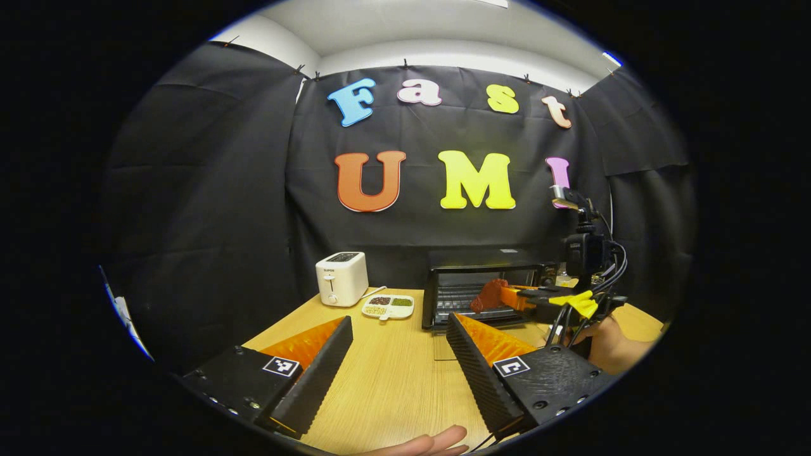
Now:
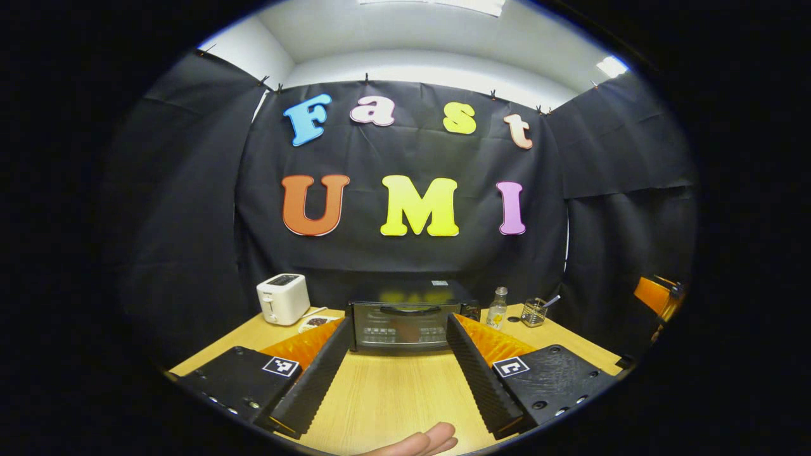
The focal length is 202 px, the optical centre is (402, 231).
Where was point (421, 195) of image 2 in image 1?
[477, 169]
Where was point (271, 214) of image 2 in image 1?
[325, 193]
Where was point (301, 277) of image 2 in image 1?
[361, 254]
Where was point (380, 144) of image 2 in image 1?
[431, 122]
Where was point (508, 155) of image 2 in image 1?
[551, 133]
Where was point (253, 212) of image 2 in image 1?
[304, 192]
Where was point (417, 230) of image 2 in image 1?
[476, 203]
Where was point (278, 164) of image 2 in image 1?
[329, 145]
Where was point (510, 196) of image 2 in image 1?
[559, 170]
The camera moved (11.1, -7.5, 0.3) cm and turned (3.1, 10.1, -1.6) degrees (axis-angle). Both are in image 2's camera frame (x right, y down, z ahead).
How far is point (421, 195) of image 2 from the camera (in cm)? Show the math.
Match in image 1: (477, 169)
Lens distortion: too large to triangulate
Depth by eye: about 90.1 cm
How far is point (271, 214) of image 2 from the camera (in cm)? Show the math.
Match in image 1: (325, 193)
Lens distortion: too large to triangulate
Depth by eye: about 78.5 cm
